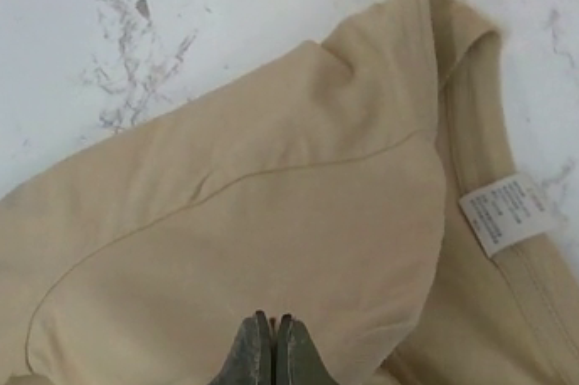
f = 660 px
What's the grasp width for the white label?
about 31 mm
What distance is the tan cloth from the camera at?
about 285 mm
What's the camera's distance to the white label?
about 274 mm
